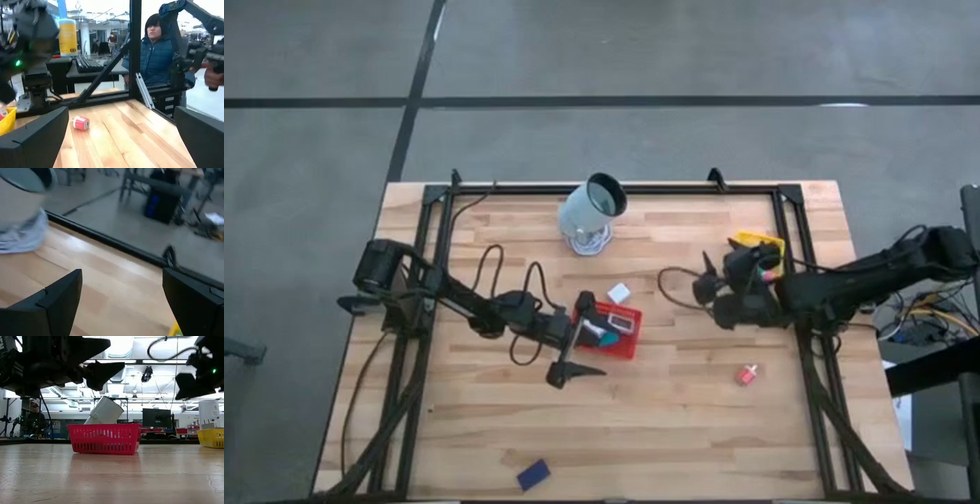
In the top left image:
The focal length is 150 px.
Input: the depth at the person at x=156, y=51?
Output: 130.0 centimeters.
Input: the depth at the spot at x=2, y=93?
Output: 22.4 centimeters.
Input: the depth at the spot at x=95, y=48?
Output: 375.8 centimeters.
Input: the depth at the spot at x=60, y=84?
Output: 83.1 centimeters.
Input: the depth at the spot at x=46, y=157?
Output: 7.6 centimeters.
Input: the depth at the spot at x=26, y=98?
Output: 56.7 centimeters.
